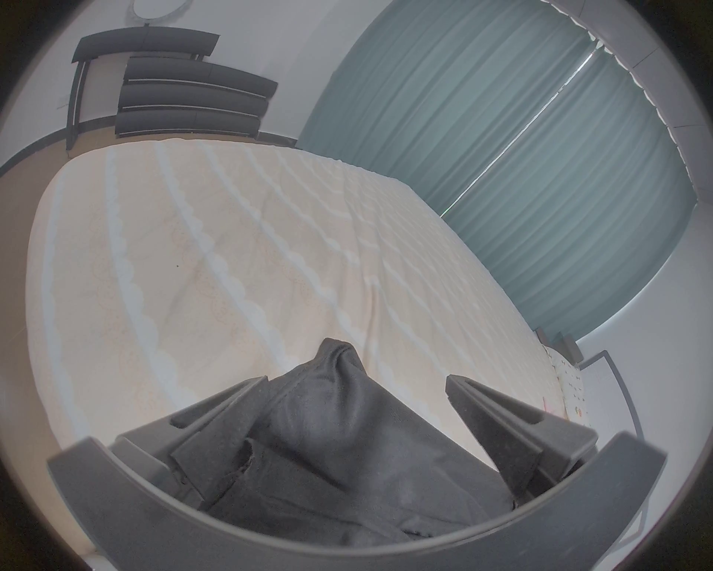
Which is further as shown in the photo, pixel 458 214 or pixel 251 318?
pixel 458 214

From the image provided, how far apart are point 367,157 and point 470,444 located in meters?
1.88

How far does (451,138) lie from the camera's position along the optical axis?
3.678 ft

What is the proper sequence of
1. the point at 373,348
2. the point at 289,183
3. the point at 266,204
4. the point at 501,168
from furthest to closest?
1. the point at 501,168
2. the point at 289,183
3. the point at 266,204
4. the point at 373,348

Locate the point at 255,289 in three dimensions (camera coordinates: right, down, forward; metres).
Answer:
(-0.089, 0.004, 0.160)

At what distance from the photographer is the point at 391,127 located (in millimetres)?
1296

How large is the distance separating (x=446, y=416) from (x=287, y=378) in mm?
197

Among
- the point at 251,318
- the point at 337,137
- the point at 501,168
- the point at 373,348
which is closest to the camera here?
the point at 251,318

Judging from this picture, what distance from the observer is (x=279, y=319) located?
15.8cm

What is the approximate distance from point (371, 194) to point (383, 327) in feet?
1.45

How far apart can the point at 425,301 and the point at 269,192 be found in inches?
12.21

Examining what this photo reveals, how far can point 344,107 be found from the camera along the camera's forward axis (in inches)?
54.57

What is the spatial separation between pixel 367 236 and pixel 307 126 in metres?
2.11

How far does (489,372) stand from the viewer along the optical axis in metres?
0.32

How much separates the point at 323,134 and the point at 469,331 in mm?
2094

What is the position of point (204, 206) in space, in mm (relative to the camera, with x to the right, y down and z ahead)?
(-171, -89, 174)

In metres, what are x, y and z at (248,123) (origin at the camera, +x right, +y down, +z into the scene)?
(-0.934, -1.417, 1.242)

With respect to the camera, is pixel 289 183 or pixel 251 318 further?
pixel 289 183

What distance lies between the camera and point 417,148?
1276mm

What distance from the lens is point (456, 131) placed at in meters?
1.08

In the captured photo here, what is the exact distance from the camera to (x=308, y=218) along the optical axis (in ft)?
0.91

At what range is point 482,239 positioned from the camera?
1287mm

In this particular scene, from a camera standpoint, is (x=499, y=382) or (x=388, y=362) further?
(x=499, y=382)
